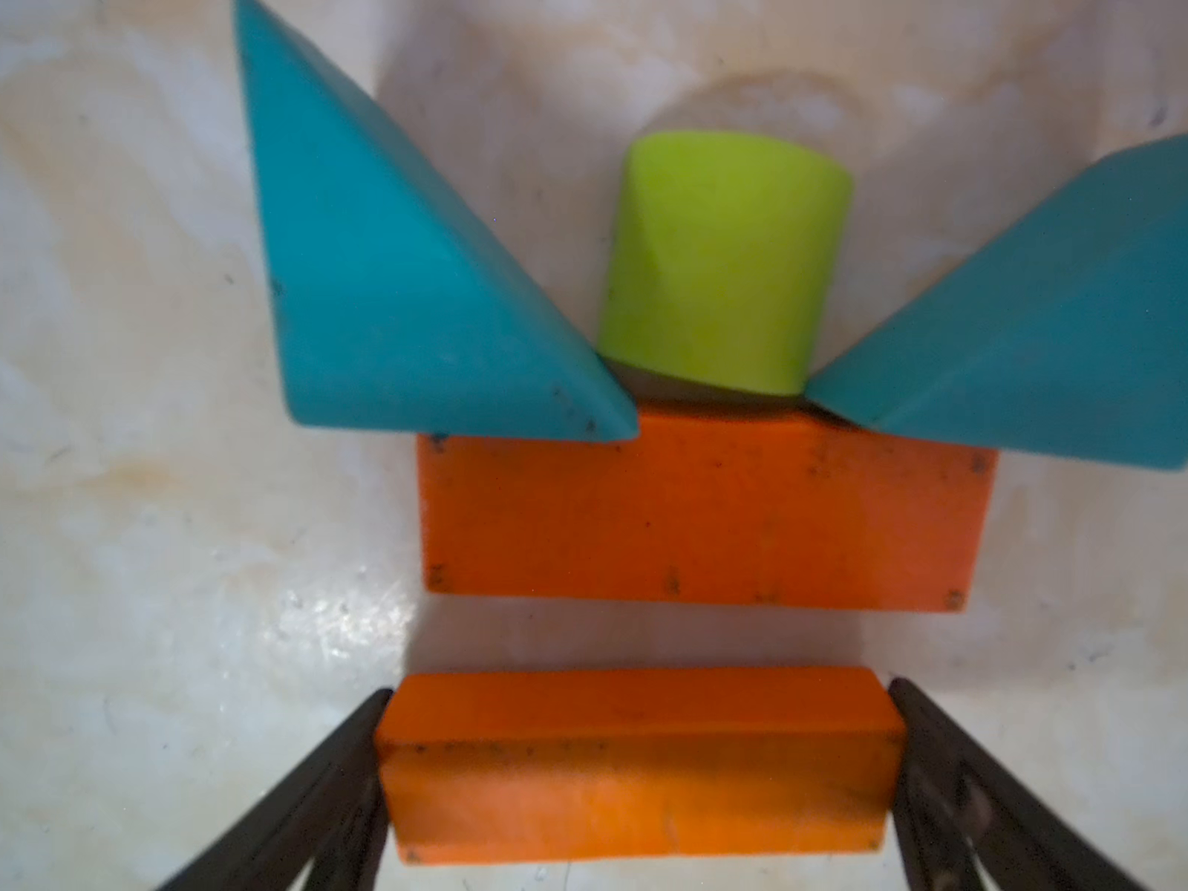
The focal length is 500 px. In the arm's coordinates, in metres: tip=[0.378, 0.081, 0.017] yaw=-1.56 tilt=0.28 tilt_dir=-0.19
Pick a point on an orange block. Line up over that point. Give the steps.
Orange block: at (632, 770)
Where the gripper would land: (623, 726)
Gap right in the image ≈ 0.001 m
Gap up in the image ≈ 0.002 m
Image right, in the arm's axes = (cos(yaw), sin(yaw)) = (cos(-1.56), sin(-1.56)) = (0.011, -1.000)
Image up, in the arm's axes = (-sin(yaw), cos(yaw)) = (1.000, 0.011)
Move = gap right · image right + gap up · image up = 0.001 · (0.011, -1.000) + 0.002 · (1.000, 0.011) = (0.002, -0.001) m
Goal = tip + move = (0.378, 0.081) + (0.002, -0.001) = (0.380, 0.080) m
Length of the move = √(0.002² + (-0.001)²) = 0.002 m
Already lined up (within 0.02 m)? 0.002 < 0.02, so yes
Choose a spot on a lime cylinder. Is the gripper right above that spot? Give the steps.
Lime cylinder: at (719, 260)
Where the gripper would land: (623, 726)
Gap right in the image ≈ 0.012 m
Gap up in the image ≈ 0.078 m
Image right, in the arm's axes = (cos(yaw), sin(yaw)) = (cos(-1.56), sin(-1.56)) = (0.011, -1.000)
Image up, in the arm's axes = (-sin(yaw), cos(yaw)) = (1.000, 0.011)
Move = gap right · image right + gap up · image up = 0.012 · (0.011, -1.000) + 0.078 · (1.000, 0.011) = (0.078, -0.011) m
Goal = tip + move = (0.378, 0.081) + (0.078, -0.011) = (0.456, 0.070) m
Length of the move = √(0.078² + (-0.011)²) = 0.079 m
Lined up (within 0.02 m)? 0.079 ≥ 0.02, so no
